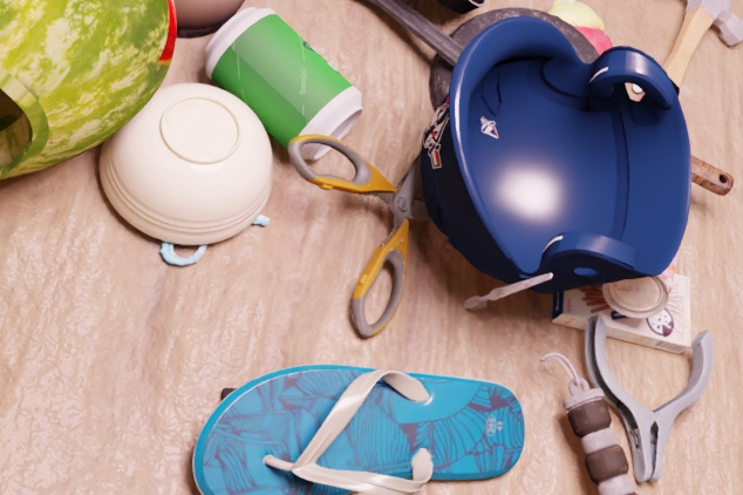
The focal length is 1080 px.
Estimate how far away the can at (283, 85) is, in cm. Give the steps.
Edges: (223, 25), (343, 138)
Real size: about 15.6 cm
Apparent size = sqrt((343 - 223)^2 + (138 - 25)^2) = 165 px
Depth = focal length * real size / apparent size = 1080 * 15.6 / 165 = 102.1 cm
